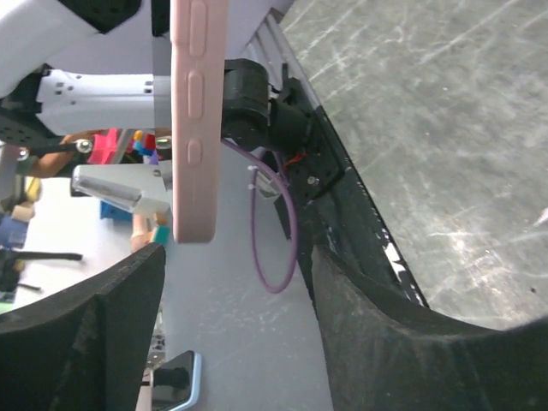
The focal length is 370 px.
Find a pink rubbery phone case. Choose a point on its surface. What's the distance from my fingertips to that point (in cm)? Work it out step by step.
Where the fingertips would meet: pixel (237, 250), depth ≈ 14.9 cm
Pink rubbery phone case: pixel (198, 27), depth ≈ 8.1 cm
Ahead = object depth − fingertip depth = 8.1 − 14.9 = -6.8 cm
Right of the fingertips ≈ -0.6 cm
Down from the fingertips ≈ -5.7 cm
Total distance = √(ahead² + right² + down²) = √((-6.8)² + (-0.6)² + (-5.7)²) = 8.9 cm
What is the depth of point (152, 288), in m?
0.131
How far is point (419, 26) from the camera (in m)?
0.389
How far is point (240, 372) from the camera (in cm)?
49.6
